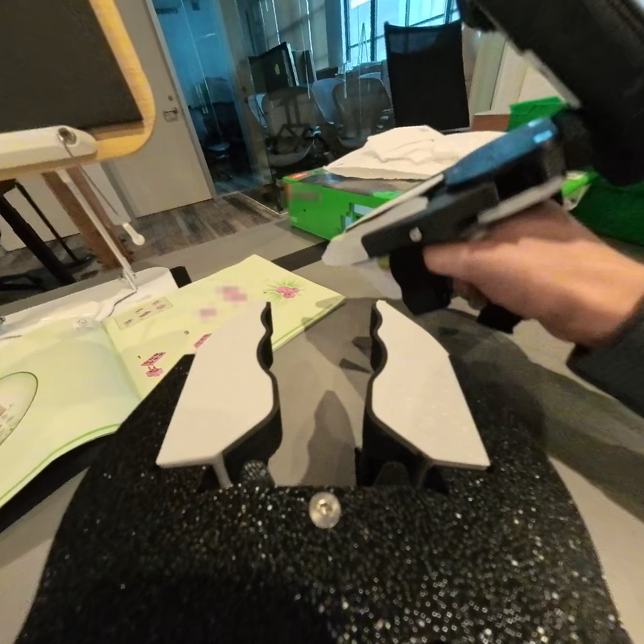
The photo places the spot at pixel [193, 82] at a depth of 284.9 centimetres.
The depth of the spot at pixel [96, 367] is 21.9 centimetres.
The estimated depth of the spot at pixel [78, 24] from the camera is 21.1 centimetres.
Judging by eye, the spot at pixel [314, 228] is 41.9 centimetres from the camera.
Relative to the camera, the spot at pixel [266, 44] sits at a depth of 415.1 centimetres.
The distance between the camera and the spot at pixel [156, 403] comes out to 7.4 centimetres.
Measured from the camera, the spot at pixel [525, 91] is 308.6 centimetres away.
